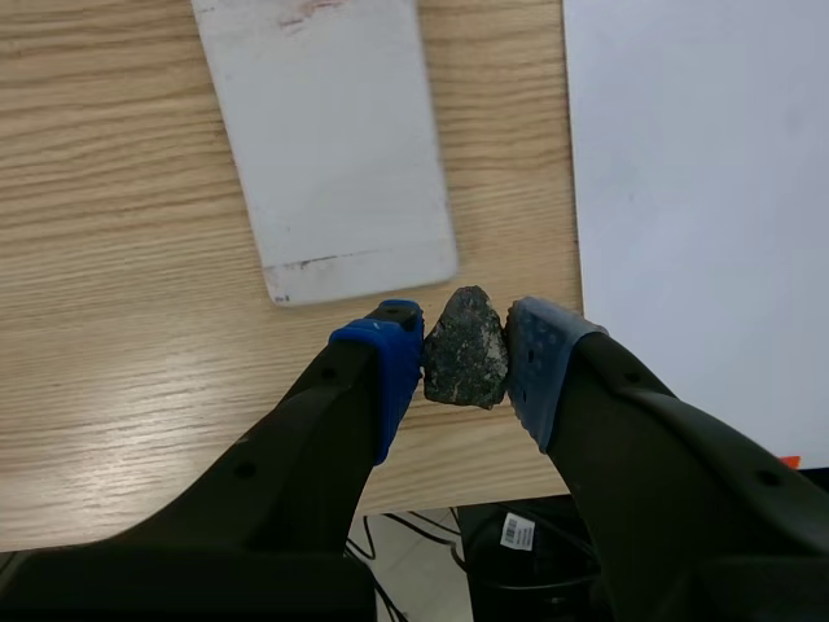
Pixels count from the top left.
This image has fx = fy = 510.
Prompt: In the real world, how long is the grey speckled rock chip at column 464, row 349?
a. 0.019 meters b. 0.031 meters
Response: b.

